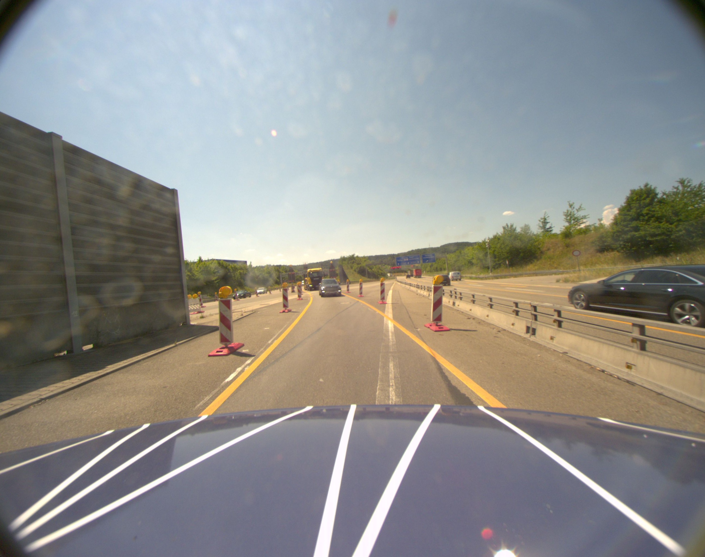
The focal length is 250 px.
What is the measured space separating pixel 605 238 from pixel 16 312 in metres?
58.8

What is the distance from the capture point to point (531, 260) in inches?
1873

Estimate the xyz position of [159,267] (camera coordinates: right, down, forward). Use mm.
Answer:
(-7446, -520, 9492)

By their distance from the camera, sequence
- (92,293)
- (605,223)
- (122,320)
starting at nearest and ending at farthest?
(92,293) < (122,320) < (605,223)

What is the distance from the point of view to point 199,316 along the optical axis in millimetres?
15241

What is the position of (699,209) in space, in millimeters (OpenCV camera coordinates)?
(37419, -7792, 26803)

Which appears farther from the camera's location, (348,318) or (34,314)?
(348,318)

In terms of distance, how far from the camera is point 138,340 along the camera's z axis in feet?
26.9

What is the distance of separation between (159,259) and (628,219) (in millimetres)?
51215

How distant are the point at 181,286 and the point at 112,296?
2794 millimetres

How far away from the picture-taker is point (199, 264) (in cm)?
7213

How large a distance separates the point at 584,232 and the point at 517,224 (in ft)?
42.4

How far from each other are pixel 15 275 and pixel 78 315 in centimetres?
153

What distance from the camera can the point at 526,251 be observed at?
159ft

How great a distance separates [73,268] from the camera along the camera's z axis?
265 inches

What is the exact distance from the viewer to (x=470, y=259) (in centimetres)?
7609

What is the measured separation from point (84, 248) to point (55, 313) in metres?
1.92

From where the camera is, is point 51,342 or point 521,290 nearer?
point 51,342

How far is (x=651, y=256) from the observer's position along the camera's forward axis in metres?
31.2

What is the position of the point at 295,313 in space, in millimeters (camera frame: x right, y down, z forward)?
(-3116, 1702, 13233)

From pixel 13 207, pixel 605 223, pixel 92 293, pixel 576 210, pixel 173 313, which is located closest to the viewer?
pixel 13 207

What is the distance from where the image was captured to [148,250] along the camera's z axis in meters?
9.08
